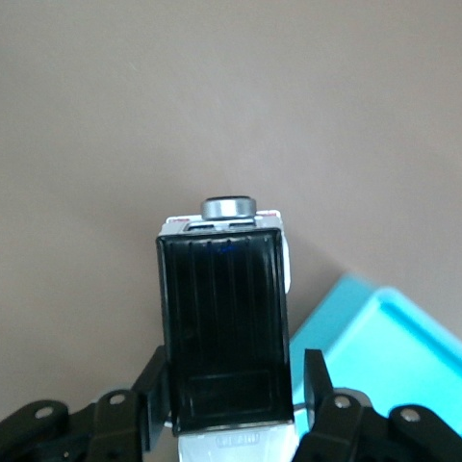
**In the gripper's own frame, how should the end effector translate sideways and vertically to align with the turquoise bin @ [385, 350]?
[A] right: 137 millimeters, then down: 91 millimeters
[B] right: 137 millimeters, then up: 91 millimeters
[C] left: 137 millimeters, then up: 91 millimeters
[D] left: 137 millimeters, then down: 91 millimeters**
A

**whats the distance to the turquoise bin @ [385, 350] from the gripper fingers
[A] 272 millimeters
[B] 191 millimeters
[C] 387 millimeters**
A

